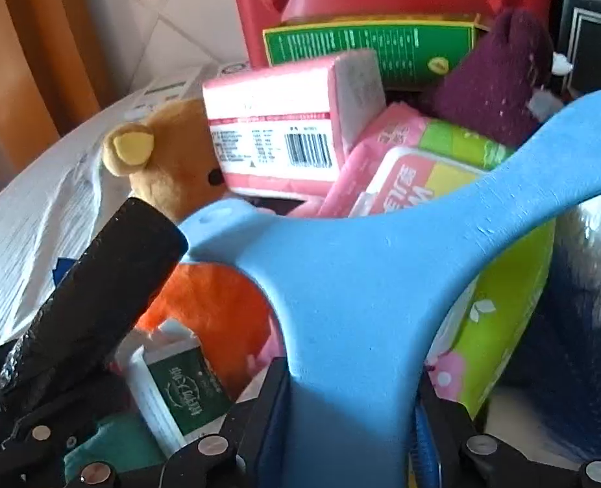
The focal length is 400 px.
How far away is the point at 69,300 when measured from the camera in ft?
0.464

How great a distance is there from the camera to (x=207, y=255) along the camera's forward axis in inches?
6.42

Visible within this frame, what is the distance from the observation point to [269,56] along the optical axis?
28.8 cm

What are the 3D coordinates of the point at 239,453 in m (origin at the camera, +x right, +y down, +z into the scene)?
(-0.014, 0.044, 0.076)

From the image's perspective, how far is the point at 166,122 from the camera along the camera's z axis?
270 mm

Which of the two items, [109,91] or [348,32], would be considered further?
[109,91]

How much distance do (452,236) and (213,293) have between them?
125 millimetres

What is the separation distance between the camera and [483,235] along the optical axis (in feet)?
0.371

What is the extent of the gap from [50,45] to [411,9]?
0.699m

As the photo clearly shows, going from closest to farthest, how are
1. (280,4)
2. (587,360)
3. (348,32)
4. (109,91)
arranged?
(587,360)
(348,32)
(280,4)
(109,91)

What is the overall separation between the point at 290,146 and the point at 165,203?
0.116 metres

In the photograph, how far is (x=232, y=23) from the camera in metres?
0.606

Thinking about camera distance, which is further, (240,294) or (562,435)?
(240,294)

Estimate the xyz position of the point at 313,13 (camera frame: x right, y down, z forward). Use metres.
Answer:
(0.006, -0.198, 0.304)

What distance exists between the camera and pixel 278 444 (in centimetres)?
8.9

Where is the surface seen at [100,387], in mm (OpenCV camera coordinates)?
(-81, 55, 138)

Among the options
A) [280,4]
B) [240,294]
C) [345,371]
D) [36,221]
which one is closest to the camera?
[345,371]

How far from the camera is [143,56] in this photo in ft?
2.310

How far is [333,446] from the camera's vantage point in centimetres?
9.0

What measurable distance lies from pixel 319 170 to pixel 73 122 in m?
0.754

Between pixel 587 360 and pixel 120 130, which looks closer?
pixel 587 360

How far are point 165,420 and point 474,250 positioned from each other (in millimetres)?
143

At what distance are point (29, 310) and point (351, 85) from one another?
354mm
